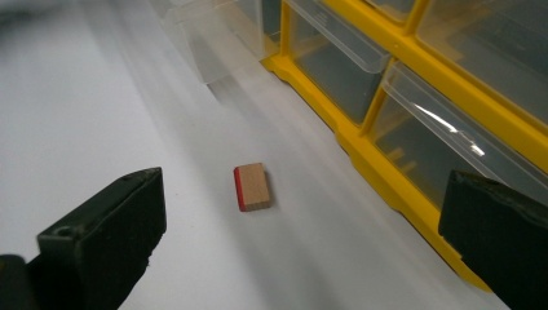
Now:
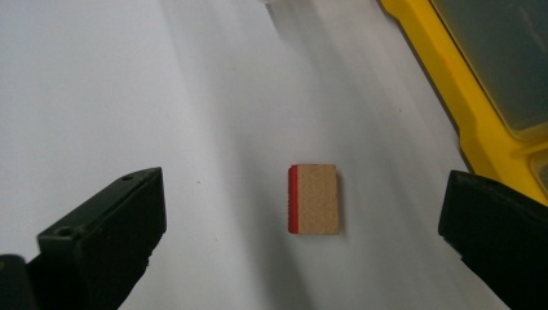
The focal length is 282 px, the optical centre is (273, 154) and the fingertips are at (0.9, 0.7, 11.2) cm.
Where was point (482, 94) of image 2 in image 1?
[336, 108]
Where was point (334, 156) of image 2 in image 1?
[263, 162]
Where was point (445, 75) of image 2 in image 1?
[316, 103]
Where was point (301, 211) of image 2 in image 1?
[244, 192]
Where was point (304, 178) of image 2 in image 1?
[243, 173]
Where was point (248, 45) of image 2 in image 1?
[200, 110]
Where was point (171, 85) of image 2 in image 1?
[151, 140]
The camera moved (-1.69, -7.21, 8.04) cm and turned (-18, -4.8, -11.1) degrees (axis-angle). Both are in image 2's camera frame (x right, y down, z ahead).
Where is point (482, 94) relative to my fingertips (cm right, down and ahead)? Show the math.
In image 1: (336, 108)
Lens distortion: small
Corrected for the turn = (336, 108) rotated by (18, 4.8, 11.1) degrees = (387, 25)
Parallax in x = 387 - 482 = -95 px
Pixels from centre = 387 - 273 = 114 px
Depth = (focal length * move right - pixels from centre * move ahead) / parallax = (282 * (-1.69) - 114 * 8.04) / (-95) = (-476.58 - 916.56) / (-95) = -1393.14 / (-95) = 14.7 cm
Right of the camera: about 11.1 cm
Down from the camera: about -3.1 cm
From the fingertips = (right, down, depth) - fingertips = (11.1, -3.1, 14.7) - (0.9, 0.7, 11.2) = (10.2, -3.8, 3.5) cm
Between the fingers? no
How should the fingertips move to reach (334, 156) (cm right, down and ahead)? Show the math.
In image 1: (263, 162)
Lens distortion: small
Corrected for the turn = (263, 162) rotated by (18, 4.8, 11.1) degrees = (294, 72)
Parallax in y = 72 - 156 = -84 px
Pixels from centre = 72 - 154 = -82 px
Depth = (focal length * move down - pixels from centre * move ahead) / parallax = (282 * (-7.21) - (-82) * 8.04) / (-84) = (-2033.22 - (-659.28)) / (-84) = -1373.94 / (-84) = 16.4 cm
Right of the camera = (x - centre x) * depth / focal length = (334 - 273) * 16.4 / 282 = 3.5 cm
Down from the camera = (y - centre y) * depth / focal length = (156 - 154) * 16.4 / 282 = 0.1 cm
From the fingertips = (right, down, depth) - fingertips = (3.5, 0.1, 16.4) - (0.9, 0.7, 11.2) = (2.6, -0.6, 5.2) cm
Between the fingers? no
